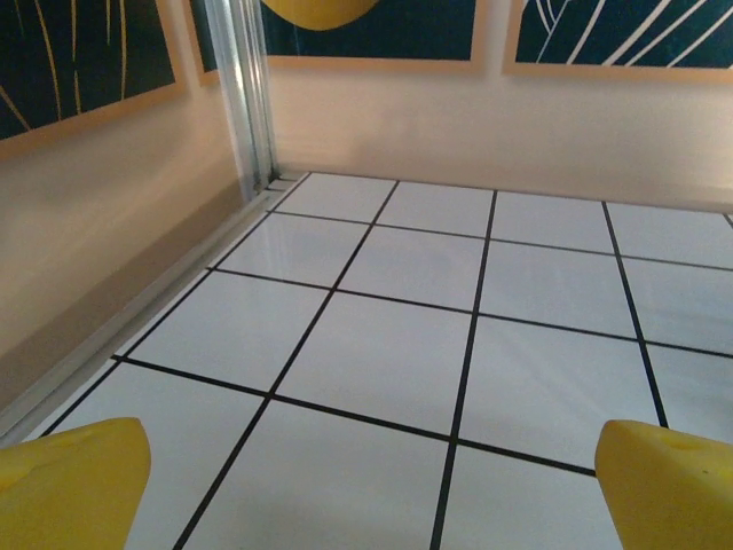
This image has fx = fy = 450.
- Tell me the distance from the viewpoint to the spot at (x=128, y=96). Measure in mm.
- That's 362 millimeters.
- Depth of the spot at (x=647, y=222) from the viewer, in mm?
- Roughly 390 millimeters from the viewpoint.
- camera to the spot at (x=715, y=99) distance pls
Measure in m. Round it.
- 0.39 meters or so.
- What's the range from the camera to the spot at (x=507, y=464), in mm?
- Its depth is about 208 millimeters.
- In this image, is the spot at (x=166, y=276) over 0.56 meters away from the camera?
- nope
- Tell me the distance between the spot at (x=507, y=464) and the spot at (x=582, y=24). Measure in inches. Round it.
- ~15 inches
